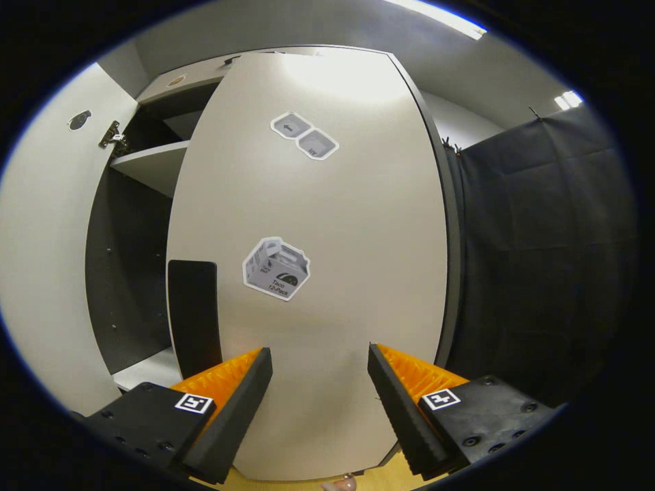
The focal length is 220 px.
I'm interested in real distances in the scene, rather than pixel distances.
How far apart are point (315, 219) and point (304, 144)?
0.083 meters

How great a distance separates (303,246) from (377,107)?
0.205 meters

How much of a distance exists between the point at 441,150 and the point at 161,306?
64.3 cm

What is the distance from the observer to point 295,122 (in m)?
0.182

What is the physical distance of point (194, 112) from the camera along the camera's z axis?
0.313 m

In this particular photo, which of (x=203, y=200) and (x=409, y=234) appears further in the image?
(x=409, y=234)

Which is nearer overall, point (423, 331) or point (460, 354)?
point (423, 331)

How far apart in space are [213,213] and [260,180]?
0.166 feet

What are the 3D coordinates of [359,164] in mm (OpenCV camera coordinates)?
(30, -85, 187)

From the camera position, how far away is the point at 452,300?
0.189 meters

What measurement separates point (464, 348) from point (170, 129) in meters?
1.430

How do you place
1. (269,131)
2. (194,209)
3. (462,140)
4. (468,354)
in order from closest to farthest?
(194,209)
(269,131)
(468,354)
(462,140)

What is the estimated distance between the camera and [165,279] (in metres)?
0.424

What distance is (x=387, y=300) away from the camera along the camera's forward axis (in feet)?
0.580

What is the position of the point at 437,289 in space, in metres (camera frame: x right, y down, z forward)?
(0.105, 0.047, 0.187)

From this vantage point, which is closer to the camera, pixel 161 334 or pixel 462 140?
pixel 161 334

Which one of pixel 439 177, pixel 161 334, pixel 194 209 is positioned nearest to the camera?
pixel 194 209

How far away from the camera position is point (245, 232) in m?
0.161

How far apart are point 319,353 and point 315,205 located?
0.139 meters

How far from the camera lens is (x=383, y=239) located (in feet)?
0.598

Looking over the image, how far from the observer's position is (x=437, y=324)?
0.601 ft

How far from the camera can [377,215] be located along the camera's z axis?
184 millimetres

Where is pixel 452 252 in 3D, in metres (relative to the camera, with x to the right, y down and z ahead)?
(0.127, 0.007, 0.195)
